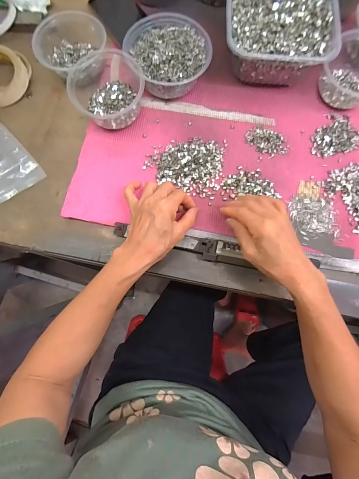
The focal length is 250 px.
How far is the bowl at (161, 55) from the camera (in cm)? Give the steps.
Opposite edges: (144, 17), (188, 92)
Physical size ≈ 14.6 cm
Apparent size = √((188 − 144)² + (92 − 17)²) = 87 px
Depth = focal length × physical size / apparent size = 250 × 14.6 / 87 = 42.0 cm
